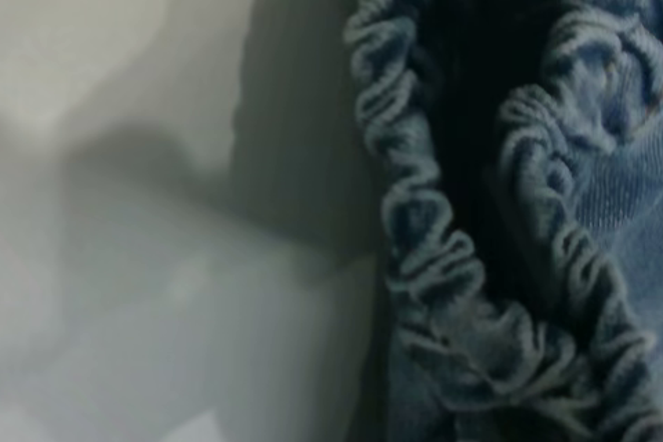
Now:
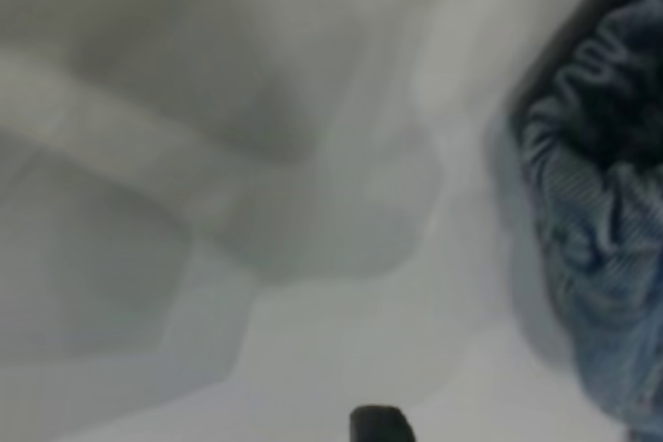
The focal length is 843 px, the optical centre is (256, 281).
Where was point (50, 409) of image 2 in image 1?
out of view
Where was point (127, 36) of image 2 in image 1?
out of view
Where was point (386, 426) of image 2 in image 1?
on the gripper
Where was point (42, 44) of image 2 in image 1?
out of view
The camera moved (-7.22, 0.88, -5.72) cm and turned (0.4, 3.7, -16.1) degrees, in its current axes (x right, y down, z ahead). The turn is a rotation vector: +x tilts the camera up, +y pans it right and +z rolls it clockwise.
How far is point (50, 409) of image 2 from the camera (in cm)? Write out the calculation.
Same point in image 1: out of view, so can't triangulate
Depth by eye ≈ 11.2 cm
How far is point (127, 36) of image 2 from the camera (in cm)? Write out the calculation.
Same point in image 1: out of view, so can't triangulate
Depth by eye ≈ 8.8 cm
